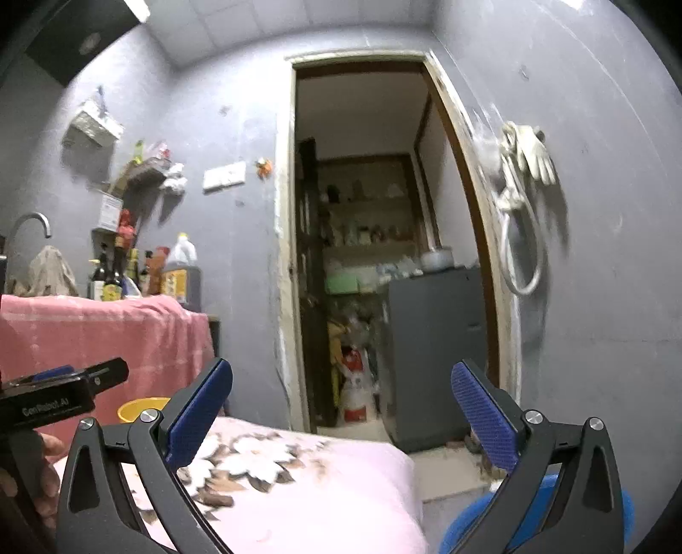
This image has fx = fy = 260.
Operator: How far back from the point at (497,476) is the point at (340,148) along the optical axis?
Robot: 137.0 cm more distance.
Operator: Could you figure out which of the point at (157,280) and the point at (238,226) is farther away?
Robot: The point at (238,226) sits farther back.
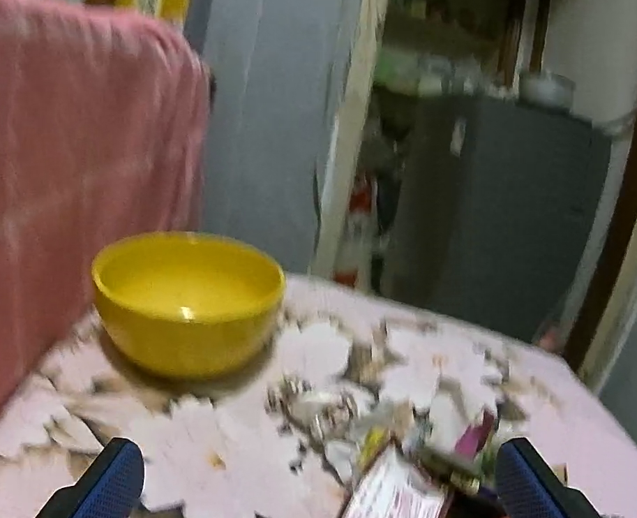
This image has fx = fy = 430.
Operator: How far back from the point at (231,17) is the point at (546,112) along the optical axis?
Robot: 40.5 cm more distance.
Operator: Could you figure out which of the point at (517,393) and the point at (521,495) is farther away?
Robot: The point at (517,393) sits farther back.
